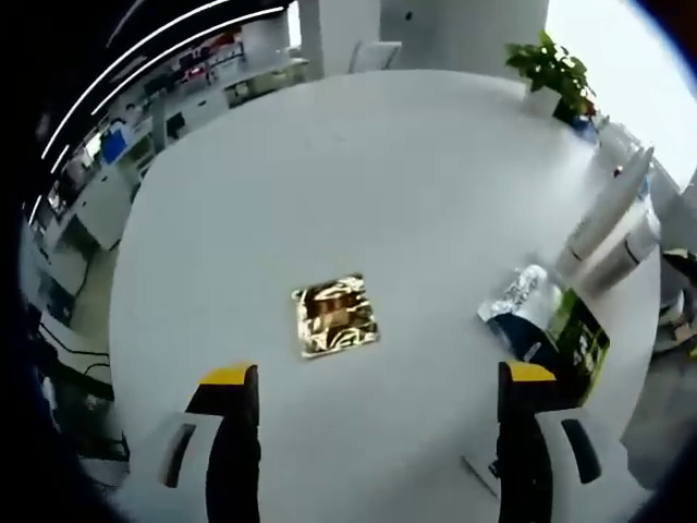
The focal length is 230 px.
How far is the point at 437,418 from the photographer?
0.141 meters

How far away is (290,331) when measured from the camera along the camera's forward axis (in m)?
0.180

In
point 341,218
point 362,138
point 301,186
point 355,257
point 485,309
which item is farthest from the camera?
point 362,138

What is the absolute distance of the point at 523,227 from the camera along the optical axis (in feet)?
0.777

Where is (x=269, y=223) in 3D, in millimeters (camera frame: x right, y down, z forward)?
(-117, -51, 244)

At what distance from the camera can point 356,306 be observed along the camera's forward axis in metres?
0.192

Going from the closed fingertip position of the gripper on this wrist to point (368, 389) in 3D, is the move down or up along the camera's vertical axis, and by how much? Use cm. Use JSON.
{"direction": "down", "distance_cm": 4.1}

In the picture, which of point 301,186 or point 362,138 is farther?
point 362,138

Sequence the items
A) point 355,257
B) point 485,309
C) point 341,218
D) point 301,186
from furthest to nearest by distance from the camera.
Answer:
point 301,186 → point 341,218 → point 355,257 → point 485,309

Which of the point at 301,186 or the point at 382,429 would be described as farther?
the point at 301,186

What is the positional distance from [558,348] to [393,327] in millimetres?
164

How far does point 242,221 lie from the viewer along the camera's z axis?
0.816ft

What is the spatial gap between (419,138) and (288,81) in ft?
12.746

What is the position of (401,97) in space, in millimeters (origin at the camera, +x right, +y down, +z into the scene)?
(78, -446, 480)

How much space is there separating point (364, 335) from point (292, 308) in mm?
67

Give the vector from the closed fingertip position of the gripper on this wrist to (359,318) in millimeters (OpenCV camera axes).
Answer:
(-7, -9, 62)

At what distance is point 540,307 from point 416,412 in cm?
15.2

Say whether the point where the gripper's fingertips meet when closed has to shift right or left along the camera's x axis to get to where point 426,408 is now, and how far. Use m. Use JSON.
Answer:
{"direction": "right", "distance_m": 0.044}

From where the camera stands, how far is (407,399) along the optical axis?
15.1 centimetres

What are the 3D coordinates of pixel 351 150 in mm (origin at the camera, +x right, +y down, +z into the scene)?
(-31, -179, 320)

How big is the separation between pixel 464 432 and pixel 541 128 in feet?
2.586

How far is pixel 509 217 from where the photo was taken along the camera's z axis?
24.5 centimetres

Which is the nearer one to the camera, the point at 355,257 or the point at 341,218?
the point at 355,257

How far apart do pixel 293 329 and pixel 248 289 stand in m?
0.065

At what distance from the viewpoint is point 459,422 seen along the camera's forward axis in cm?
13.8

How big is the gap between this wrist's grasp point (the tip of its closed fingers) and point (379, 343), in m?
0.052

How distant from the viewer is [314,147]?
0.331 metres
